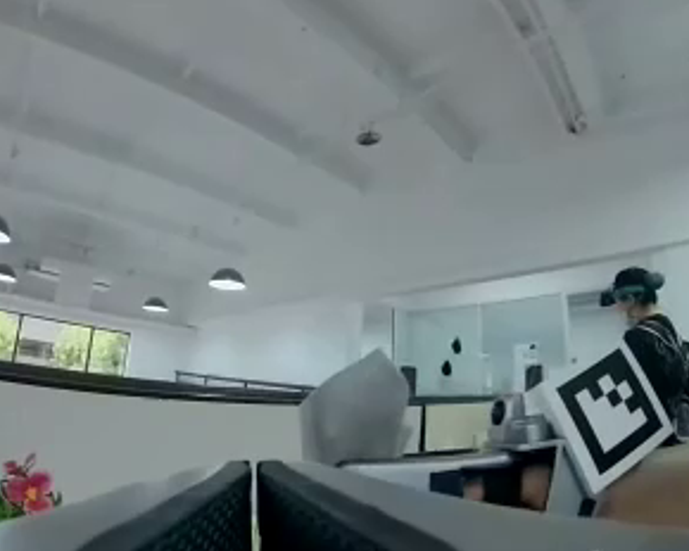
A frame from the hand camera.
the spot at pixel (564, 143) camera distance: 3.5 meters.
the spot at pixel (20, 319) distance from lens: 4.0 meters.
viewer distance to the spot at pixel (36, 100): 2.6 meters.
